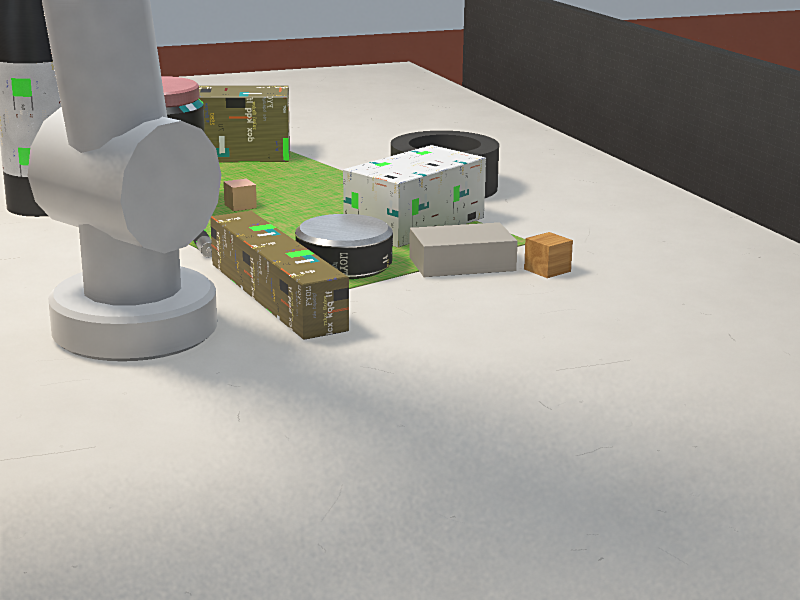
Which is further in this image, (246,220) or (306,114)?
(306,114)

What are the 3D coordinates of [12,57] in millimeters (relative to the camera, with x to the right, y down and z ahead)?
(-363, -227, 1225)

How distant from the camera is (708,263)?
46.05 inches

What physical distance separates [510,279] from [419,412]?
0.905 ft

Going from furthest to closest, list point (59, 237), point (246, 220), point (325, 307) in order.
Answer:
point (59, 237), point (246, 220), point (325, 307)

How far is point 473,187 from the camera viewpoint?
1.26 metres

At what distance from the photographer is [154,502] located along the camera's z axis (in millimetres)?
764

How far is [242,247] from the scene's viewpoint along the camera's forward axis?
1074 mm

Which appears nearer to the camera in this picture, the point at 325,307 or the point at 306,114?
the point at 325,307

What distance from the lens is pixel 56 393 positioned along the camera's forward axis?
90.2 cm

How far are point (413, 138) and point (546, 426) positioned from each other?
0.59 m

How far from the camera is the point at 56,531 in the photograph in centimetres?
73.2

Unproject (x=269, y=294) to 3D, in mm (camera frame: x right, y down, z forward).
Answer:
(-103, -4, 1037)

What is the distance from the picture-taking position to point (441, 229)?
45.61 inches

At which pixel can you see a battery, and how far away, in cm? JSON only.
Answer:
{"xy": [204, 244], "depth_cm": 116.2}

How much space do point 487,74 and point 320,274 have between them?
1.10 meters

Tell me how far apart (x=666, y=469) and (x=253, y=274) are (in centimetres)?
40.0

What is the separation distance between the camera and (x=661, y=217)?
1.30 m
